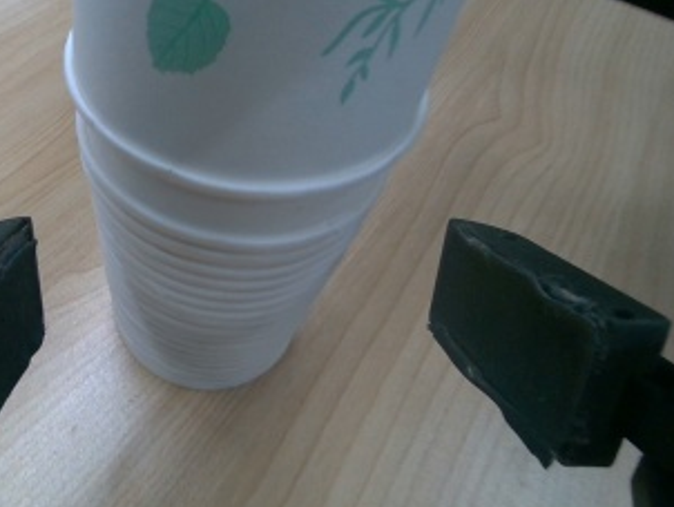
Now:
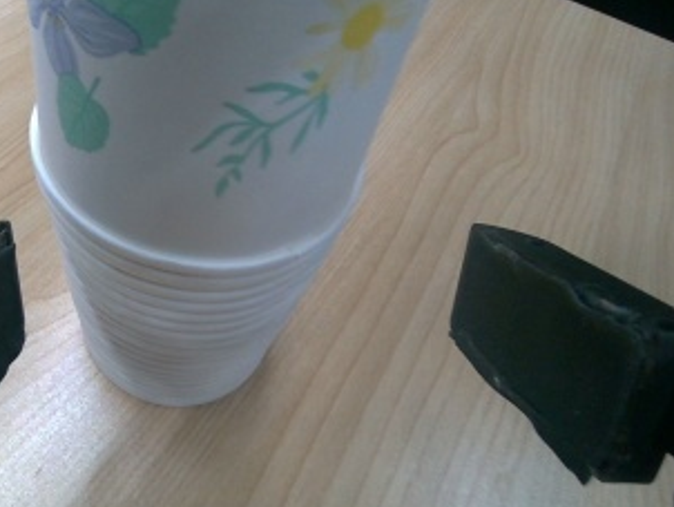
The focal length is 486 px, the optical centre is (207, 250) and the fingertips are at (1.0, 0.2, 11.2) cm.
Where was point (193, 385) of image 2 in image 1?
[221, 367]
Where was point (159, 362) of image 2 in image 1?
[190, 343]
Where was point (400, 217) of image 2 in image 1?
[420, 203]
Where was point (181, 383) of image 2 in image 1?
[210, 364]
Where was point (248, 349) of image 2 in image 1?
[278, 328]
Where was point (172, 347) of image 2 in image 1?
[205, 326]
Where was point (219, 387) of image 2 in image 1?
[248, 370]
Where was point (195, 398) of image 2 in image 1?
[223, 382]
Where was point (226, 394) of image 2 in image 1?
[254, 378]
